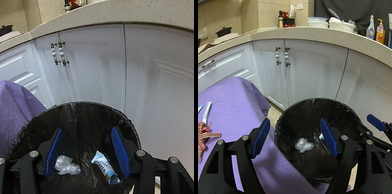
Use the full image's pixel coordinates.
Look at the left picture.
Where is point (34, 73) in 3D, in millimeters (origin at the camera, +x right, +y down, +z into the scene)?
(-490, -193, 832)

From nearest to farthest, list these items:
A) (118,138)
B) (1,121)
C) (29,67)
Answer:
1. (118,138)
2. (1,121)
3. (29,67)

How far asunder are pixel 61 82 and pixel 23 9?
115.9cm

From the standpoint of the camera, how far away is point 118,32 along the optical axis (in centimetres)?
27.4

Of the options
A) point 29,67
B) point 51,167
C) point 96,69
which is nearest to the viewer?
point 51,167

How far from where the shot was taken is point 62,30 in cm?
43.1

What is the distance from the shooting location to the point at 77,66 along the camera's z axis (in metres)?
0.496

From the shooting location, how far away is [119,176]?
21.2cm

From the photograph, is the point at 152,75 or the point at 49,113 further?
the point at 49,113

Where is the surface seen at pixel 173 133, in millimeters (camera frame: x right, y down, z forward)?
(220, 99, 274)

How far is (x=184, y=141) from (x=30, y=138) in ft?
1.381

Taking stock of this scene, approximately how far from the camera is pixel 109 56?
34.4 centimetres

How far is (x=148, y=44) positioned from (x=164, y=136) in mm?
263

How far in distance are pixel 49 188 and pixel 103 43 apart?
0.429m

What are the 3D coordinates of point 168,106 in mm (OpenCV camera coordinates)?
(185, 22, 262)

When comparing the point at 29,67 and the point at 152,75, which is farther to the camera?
the point at 29,67

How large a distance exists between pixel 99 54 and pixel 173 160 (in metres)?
0.357

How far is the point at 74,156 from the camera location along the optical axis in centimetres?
32.7

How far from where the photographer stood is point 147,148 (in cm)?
39.2

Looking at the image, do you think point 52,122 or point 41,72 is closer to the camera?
point 52,122

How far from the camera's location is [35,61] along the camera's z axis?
0.800 m

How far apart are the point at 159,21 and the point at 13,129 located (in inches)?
16.28

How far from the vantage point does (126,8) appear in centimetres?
19.2
